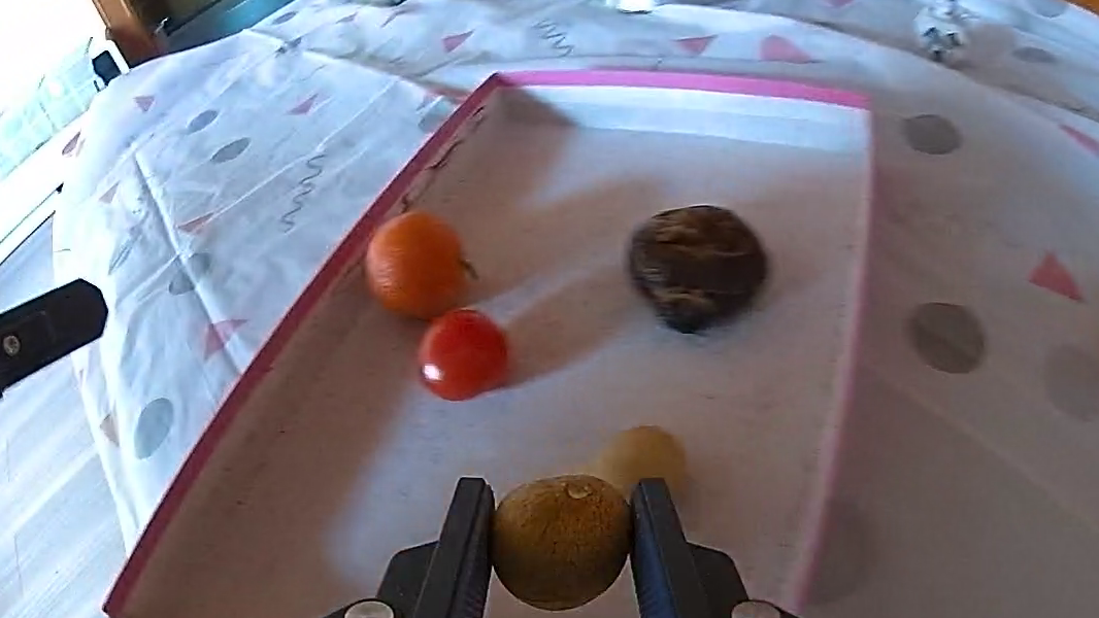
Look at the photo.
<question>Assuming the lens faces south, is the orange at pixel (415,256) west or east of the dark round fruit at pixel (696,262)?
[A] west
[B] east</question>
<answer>[B] east</answer>
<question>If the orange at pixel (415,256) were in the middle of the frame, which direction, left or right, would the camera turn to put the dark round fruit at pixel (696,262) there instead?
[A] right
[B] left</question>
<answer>[A] right</answer>
